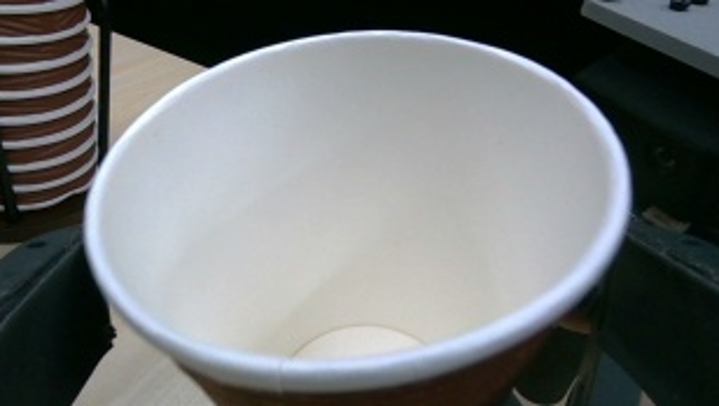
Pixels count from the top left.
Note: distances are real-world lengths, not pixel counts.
line length point [598, 220] to point [409, 152]:
0.057m.
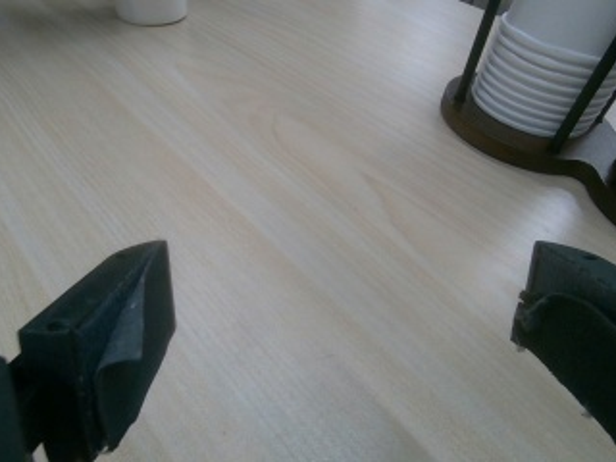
line length point [237, 110] to point [343, 239]:
0.115m.
